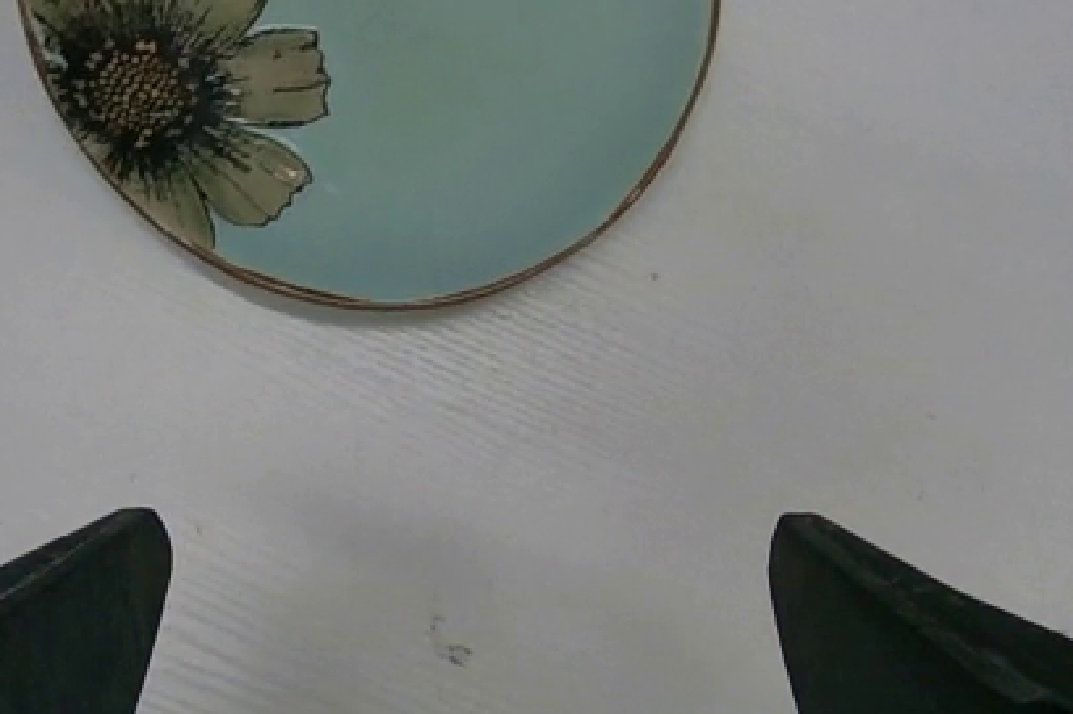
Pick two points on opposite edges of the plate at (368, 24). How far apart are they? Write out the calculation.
Actual size ≈ 19.0 cm
Edges: (30, 38), (712, 38)
Size in pixels = 712 - 30 = 682 px
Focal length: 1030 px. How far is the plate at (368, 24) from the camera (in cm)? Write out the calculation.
Distance = focal length × actual size / size in pixels = 1030 × 19.0 / 682 = 28.7 cm
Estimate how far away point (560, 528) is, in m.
0.31
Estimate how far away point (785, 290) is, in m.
0.32
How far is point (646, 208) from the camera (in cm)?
31.5
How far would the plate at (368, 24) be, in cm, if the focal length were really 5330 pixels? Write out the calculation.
Distance = focal length × actual size / size in pixels = 5330 × 19.0 / 682 = 148.5 cm
